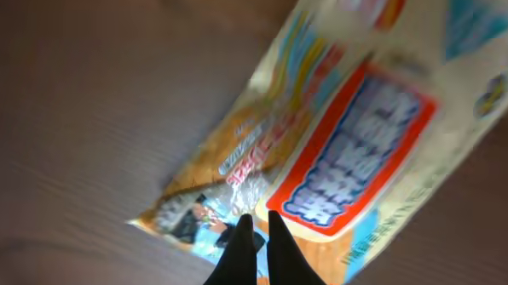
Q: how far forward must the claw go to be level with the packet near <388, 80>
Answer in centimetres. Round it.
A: Around 7 cm to go.
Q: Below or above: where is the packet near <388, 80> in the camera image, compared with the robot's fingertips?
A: The packet near <388, 80> appears above the robot's fingertips in the camera image.
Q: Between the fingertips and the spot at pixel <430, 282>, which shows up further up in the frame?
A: In the frame, the fingertips appear further up.
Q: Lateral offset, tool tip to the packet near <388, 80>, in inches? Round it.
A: 3 in right to line up with the packet near <388, 80>.
